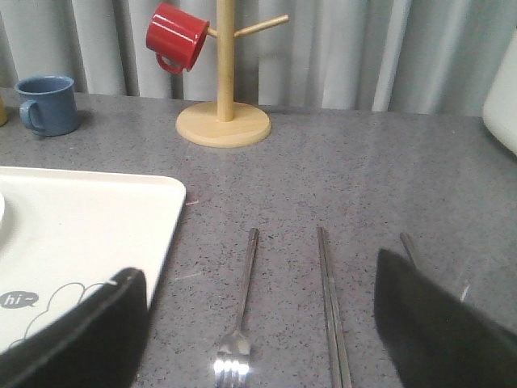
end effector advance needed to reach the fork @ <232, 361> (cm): 13.5
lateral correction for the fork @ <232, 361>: left
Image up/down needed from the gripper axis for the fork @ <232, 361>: down
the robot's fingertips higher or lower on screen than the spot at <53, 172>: lower
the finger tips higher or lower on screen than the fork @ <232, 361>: higher
